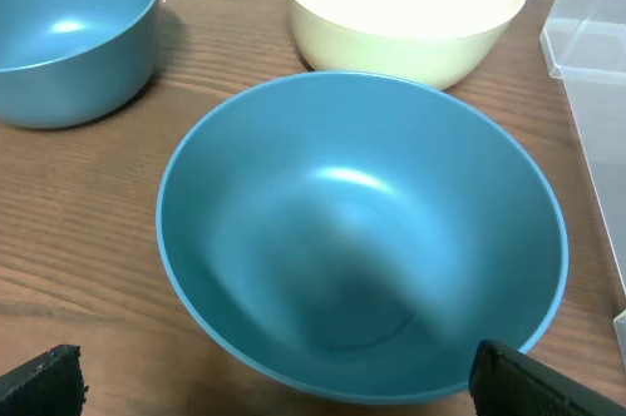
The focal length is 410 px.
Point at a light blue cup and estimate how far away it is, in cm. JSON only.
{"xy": [361, 236], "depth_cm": 23.0}
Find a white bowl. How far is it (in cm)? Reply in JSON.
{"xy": [420, 36], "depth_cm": 23.8}
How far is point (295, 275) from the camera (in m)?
0.217
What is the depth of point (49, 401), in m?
0.082
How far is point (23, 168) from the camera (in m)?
0.270
